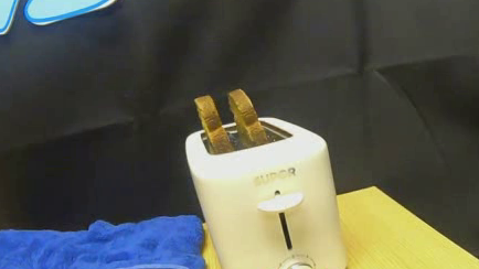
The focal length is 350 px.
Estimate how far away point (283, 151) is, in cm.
29.7
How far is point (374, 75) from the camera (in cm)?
57.1
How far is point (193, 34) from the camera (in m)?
0.481
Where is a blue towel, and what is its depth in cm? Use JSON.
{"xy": [108, 264], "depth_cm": 35.2}
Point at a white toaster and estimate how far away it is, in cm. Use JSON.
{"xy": [265, 190], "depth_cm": 28.4}
